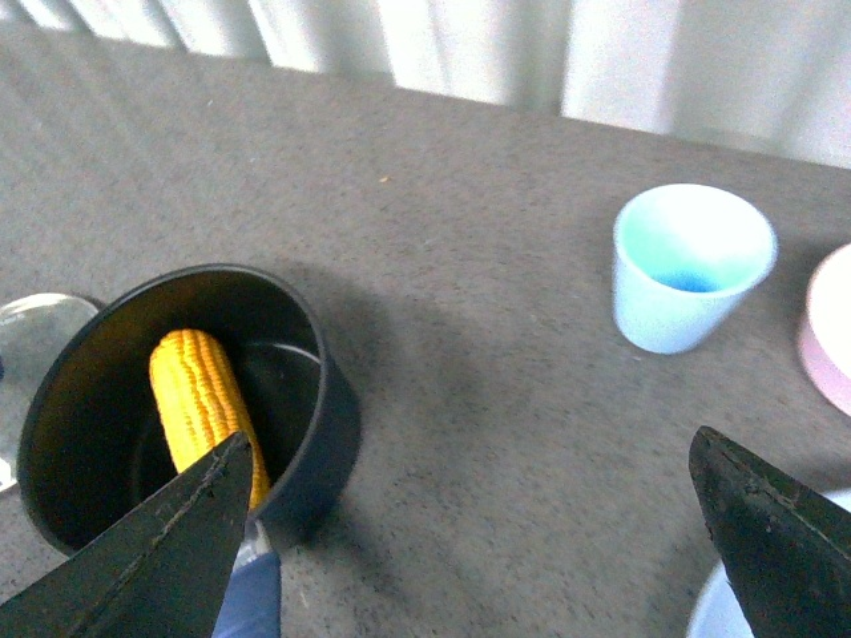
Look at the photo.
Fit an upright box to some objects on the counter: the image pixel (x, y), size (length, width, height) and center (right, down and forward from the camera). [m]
1. light blue cup: [686, 255]; [0.076, 0.075, 0.086]; [0.148, -0.020, 0.314] m

